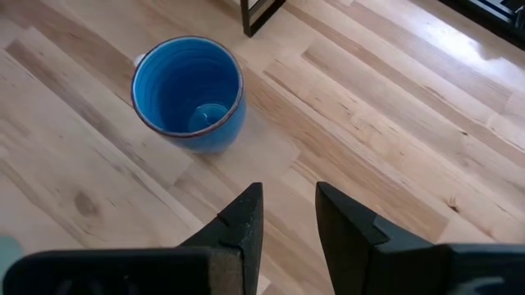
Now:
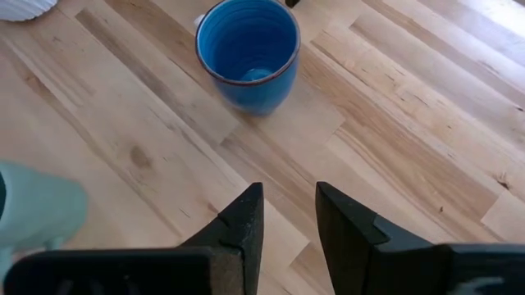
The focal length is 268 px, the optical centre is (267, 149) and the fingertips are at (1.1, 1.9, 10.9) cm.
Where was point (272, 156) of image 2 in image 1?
[228, 193]
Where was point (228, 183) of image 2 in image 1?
[182, 225]
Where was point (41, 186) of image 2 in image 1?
out of view
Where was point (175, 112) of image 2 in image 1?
[123, 152]
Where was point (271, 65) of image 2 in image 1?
[220, 99]
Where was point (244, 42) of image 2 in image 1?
[188, 80]
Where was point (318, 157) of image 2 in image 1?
[276, 192]
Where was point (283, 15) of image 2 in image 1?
[223, 55]
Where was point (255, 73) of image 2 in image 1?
[204, 111]
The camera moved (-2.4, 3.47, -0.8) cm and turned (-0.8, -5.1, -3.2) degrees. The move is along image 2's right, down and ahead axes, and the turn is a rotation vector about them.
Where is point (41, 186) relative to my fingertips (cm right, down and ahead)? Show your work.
Match in image 1: out of view, so can't triangulate
Depth ≈ 24.2 cm
Right of the camera ≈ -20.7 cm
Down from the camera ≈ 3.4 cm
From the fingertips = (right, down, depth) − fingertips = (-20.7, 3.4, 24.2) − (1.1, 1.9, 10.9) = (-21.8, 1.5, 13.3) cm
Is that point where the fingertips would close? no
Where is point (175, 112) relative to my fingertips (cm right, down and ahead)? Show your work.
Match in image 1: (123, 152)
Lens distortion: small
Without the rotation = (123, 152) rotated by (0.8, 5.1, 3.2) degrees = (153, 141)
Parallax in y = 141 − 112 = 29 px
Pixels from centre = 141 − 149 = -8 px
Depth = (focal length × move down − pixels from centre × move ahead) ÷ parallax = (268 × 3.47 − (-8) × (-0.8)) ÷ 29 = (929.96 − 6.4) ÷ 29 = 923.56 ÷ 29 = 31.8 cm
Right of the camera = (x − centre x) × depth ÷ focal length = (175 − 267) × 31.8 ÷ 268 = -10.9 cm
Down from the camera = (y − centre y) × depth ÷ focal length = (112 − 149) × 31.8 ÷ 268 = -4.4 cm
From the fingertips = (right, down, depth) − fingertips = (-10.9, -4.4, 31.8) − (1.1, 1.9, 10.9) = (-12.0, -6.3, 20.9) cm
Is that point where the fingertips would close? no
